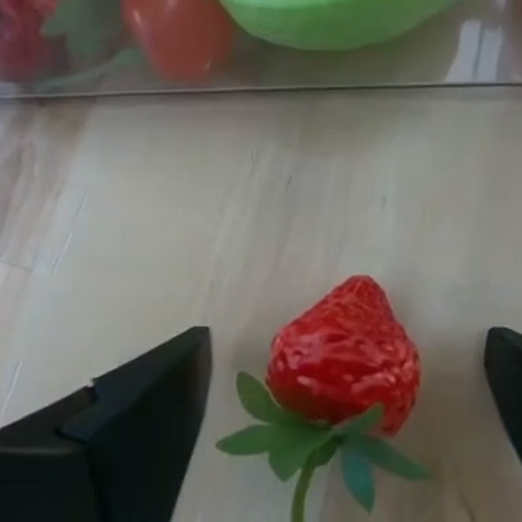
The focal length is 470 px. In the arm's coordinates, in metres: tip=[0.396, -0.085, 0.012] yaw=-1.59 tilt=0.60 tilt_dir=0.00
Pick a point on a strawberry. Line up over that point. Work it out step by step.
Strawberry: pixel (342, 367)
Where the gripper would land: (350, 347)
Offset right in the picture ≈ -0.003 m
Offset up in the picture ≈ -0.005 m
Picture right, in the arm's axes = (cos(yaw), sin(yaw)) = (cos(-1.59), sin(-1.59)) = (-0.019, -1.000)
Picture up, in the arm's axes = (-sin(yaw), cos(yaw)) = (1.000, -0.019)
Move = offset right × picture right + offset up × picture up = -0.003 × (-0.019, -1.000) + (-0.005) × (1.000, -0.019) = (-0.005, 0.003) m
Goal = tip + move = (0.396, -0.085) + (-0.005, 0.003) = (0.391, -0.082) m
Distance to move = √((-0.005)² + 0.003²) = 0.006 m
Already lined up (within 0.02 m)? 0.006 < 0.02, so yes
